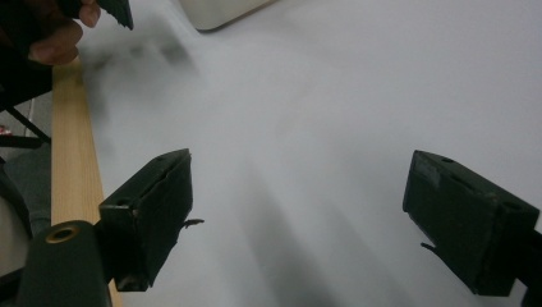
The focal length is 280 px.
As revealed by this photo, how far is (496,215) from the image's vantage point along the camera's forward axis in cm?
6.2

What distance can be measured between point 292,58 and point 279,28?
5.1 cm

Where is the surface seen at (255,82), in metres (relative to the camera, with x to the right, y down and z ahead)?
(-0.012, -0.055, 0.217)

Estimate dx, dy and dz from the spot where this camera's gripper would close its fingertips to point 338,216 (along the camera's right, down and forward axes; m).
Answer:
(0.025, 0.025, 0.026)

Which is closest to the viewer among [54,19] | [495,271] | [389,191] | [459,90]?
[495,271]

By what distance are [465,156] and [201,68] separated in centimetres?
20.7

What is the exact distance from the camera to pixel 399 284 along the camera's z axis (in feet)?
0.376

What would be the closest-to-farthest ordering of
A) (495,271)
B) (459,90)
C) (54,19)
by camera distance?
(495,271)
(459,90)
(54,19)

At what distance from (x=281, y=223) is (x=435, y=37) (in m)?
0.177

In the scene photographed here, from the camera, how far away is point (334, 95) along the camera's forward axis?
0.190 metres

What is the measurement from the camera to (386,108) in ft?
0.567

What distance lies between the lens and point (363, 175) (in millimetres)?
148

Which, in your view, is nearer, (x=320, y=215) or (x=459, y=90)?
(x=320, y=215)

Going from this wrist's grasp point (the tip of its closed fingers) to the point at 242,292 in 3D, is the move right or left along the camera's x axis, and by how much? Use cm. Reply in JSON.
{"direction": "left", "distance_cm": 2.2}

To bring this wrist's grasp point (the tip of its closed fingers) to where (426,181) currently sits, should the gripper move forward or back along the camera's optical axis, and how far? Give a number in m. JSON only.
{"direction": "back", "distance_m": 0.027}

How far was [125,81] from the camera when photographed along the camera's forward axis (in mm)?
262

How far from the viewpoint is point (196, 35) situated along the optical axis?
28.3 centimetres

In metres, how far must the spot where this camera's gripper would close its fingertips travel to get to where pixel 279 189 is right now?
0.045

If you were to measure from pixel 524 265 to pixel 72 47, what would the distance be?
1.106ft

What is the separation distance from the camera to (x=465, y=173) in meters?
0.076

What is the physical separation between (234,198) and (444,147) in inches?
4.62

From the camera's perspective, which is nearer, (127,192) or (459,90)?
(127,192)

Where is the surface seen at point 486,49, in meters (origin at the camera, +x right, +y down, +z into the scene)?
(0.144, -0.069, 0.184)

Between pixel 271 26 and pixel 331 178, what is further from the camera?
pixel 271 26

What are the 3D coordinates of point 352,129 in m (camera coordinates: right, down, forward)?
(0.049, -0.014, 0.168)

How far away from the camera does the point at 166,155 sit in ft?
0.297

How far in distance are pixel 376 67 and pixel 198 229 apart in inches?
6.33
